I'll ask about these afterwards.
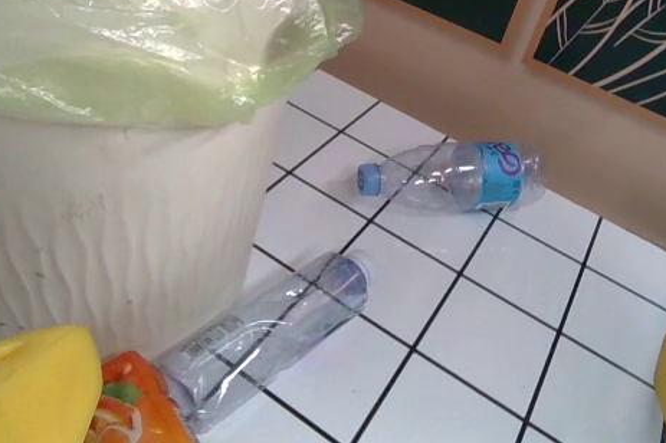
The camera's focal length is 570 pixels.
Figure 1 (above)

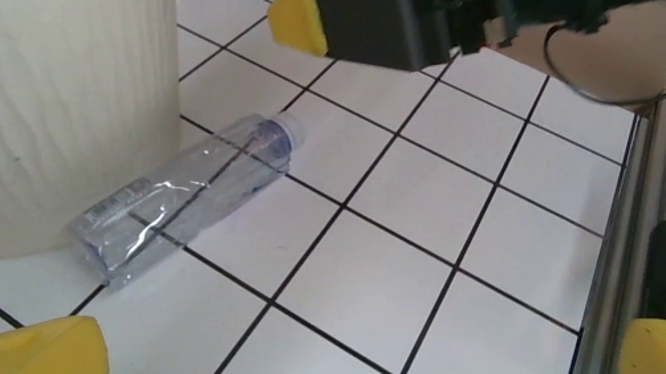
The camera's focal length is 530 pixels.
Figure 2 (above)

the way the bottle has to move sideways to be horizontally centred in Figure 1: left.
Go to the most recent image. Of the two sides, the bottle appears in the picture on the left.
